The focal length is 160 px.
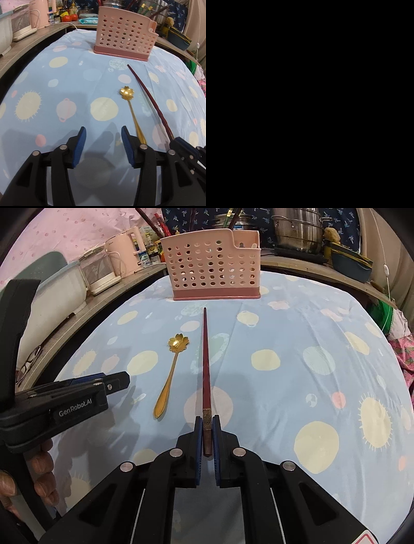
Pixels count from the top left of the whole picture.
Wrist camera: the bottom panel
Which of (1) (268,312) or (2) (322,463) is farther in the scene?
(1) (268,312)

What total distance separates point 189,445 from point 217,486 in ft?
0.172

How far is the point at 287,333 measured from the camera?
196 millimetres

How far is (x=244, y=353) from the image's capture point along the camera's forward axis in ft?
0.603

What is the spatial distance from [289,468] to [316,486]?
0.017 m

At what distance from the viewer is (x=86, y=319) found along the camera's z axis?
1.051ft

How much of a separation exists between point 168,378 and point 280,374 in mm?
124

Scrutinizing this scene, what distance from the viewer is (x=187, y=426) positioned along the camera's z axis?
140 millimetres

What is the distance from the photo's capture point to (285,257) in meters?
0.527

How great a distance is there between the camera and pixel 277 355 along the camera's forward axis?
175 millimetres

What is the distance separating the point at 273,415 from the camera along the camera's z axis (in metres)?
0.134

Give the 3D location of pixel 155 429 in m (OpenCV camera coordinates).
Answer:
(-0.050, 0.045, 0.143)

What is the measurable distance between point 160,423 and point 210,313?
192 mm

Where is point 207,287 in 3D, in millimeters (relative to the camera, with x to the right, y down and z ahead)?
(-2, -186, 278)

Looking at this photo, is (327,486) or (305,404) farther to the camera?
(305,404)

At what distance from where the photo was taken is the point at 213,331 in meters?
0.219

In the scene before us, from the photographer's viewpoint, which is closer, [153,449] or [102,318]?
[153,449]
